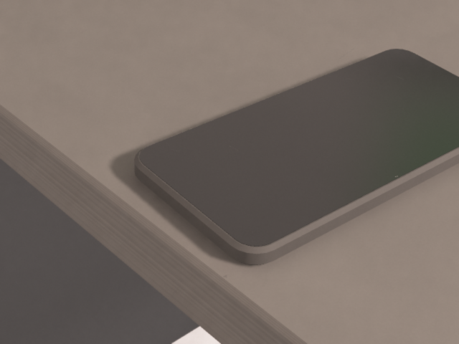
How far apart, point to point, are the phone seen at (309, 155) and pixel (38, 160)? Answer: 11.1 centimeters.
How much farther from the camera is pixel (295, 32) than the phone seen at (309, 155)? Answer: 10.0 centimeters.
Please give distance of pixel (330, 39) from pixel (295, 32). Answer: 1.8 centimeters.
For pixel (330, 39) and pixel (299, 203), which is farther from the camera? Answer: Pixel (330, 39).
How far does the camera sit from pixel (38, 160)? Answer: 38.4 centimeters.
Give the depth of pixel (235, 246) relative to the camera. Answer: 31.8 centimeters.
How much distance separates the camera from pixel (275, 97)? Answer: 39.5 centimeters.
